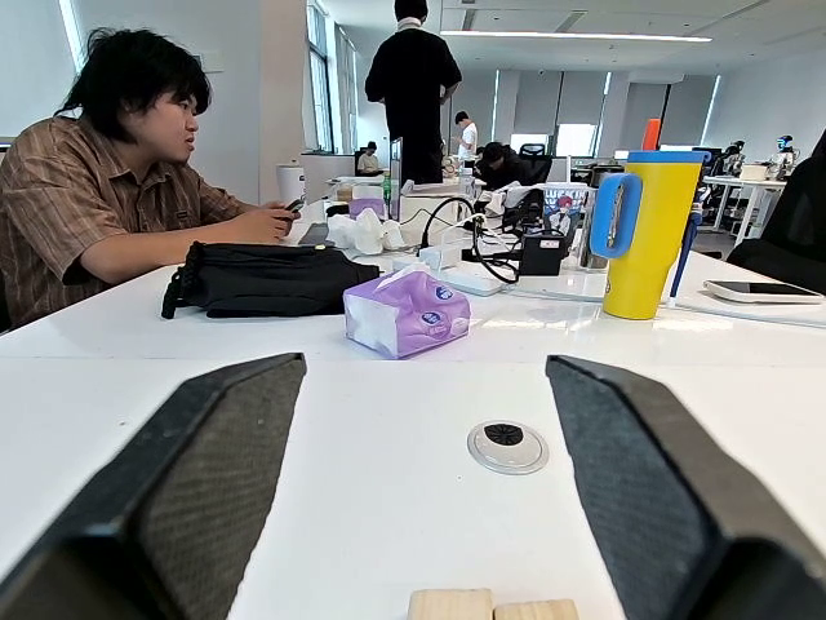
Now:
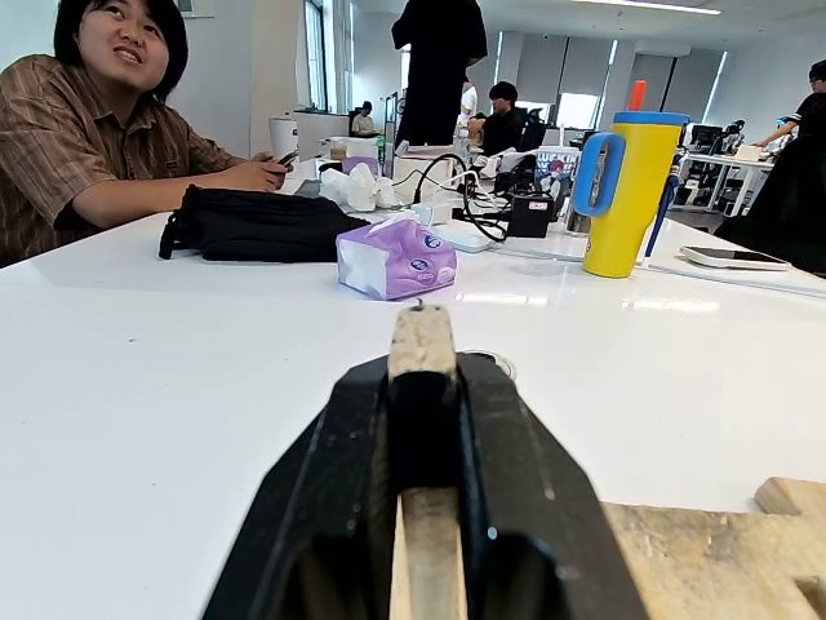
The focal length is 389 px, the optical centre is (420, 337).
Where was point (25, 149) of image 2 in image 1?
[37, 206]
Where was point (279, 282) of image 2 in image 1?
[284, 341]
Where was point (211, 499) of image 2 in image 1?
out of view
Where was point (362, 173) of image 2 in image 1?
[368, 218]
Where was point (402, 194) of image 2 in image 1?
[409, 232]
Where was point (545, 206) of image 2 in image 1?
[556, 243]
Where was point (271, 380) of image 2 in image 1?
hidden
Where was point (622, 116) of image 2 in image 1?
[637, 156]
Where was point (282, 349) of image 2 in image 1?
hidden
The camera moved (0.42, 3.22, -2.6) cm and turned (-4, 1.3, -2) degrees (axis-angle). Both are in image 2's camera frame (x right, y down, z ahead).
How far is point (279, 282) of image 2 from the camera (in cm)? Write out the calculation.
Match in image 1: (284, 341)
Lens distortion: small
Corrected for the turn = (284, 341) rotated by (4, -1.3, 2) degrees = (274, 309)
Parallax in y = 309 - 282 = 27 px
Pixels from centre = 309 - 337 = -28 px
Depth = (focal length * move down - pixels from centre * move ahead) / parallax = (389 * 3.22 - (-28) * (-2.6)) / 27 = (1252.58 - 72.8) / 27 = 1179.78 / 27 = 43.7 cm
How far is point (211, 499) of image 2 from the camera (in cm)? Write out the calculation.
Match in image 1: out of view, so can't triangulate
Depth: about 19.2 cm
